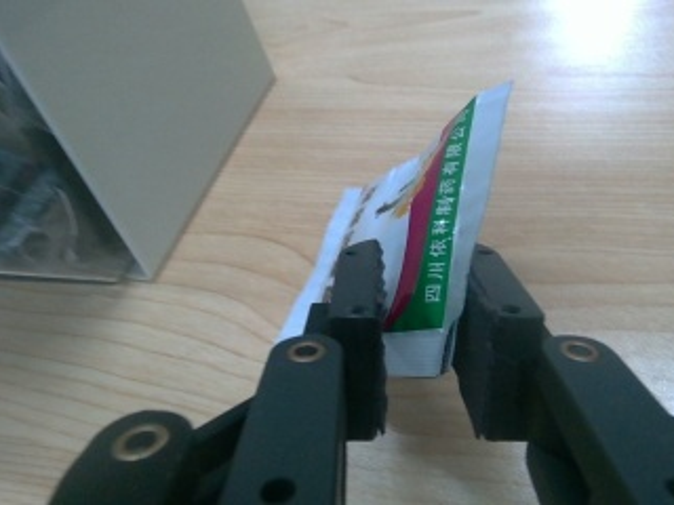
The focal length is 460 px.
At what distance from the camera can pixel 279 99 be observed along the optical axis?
229 millimetres

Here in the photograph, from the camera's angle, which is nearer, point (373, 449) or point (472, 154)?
point (472, 154)

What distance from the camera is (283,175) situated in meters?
0.195

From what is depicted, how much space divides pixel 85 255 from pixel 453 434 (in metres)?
0.138

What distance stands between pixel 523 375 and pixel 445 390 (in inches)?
2.21

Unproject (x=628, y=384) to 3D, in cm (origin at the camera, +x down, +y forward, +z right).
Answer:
(1.8, 5.9, 4.0)

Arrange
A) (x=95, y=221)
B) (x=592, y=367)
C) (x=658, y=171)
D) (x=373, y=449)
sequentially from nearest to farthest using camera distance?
(x=592, y=367) < (x=373, y=449) < (x=658, y=171) < (x=95, y=221)

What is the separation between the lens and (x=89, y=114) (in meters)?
0.150

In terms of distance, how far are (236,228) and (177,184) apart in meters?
0.029

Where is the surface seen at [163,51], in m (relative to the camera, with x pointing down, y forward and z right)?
(-0.074, 0.174, -0.064)

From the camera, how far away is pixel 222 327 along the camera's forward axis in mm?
161

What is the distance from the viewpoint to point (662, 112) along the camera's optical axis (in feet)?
0.515

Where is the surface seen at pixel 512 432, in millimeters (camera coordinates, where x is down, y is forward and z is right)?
(31, 76, 30)

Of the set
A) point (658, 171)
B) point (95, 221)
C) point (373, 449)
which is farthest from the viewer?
point (95, 221)

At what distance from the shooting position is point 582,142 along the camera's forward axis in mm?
160

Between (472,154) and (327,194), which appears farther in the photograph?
(327,194)

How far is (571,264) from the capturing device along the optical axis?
0.136 m

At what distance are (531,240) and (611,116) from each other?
6.4 cm

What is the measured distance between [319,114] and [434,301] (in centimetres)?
15.1

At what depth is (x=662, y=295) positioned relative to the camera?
123 millimetres

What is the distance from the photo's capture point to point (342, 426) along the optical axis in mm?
61

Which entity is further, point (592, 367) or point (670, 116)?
point (670, 116)
